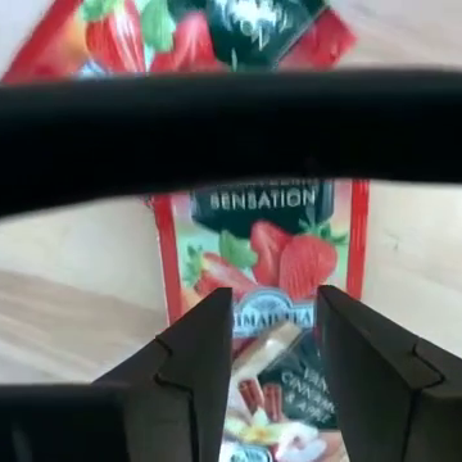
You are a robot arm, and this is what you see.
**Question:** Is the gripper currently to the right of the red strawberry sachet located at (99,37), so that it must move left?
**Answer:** yes

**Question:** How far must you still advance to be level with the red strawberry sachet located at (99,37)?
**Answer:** about 28 millimetres

